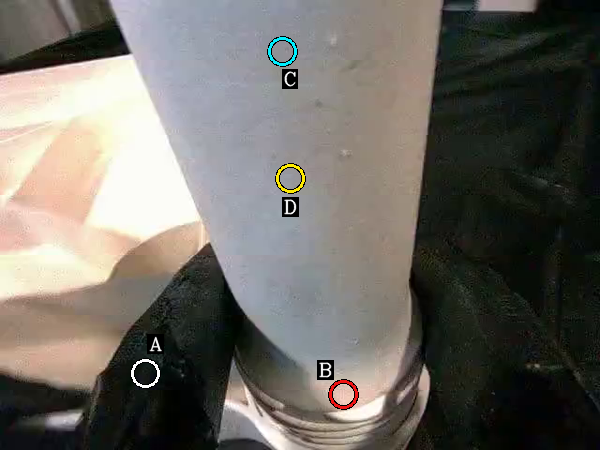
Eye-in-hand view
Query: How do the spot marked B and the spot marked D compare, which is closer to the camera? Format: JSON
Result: {"answer": "spot marked D"}
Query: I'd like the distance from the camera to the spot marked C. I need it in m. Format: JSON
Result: {"answer_m": 0.04}
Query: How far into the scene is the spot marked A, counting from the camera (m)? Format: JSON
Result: {"answer_m": 0.06}
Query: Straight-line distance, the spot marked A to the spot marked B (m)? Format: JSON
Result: {"answer_m": 0.04}
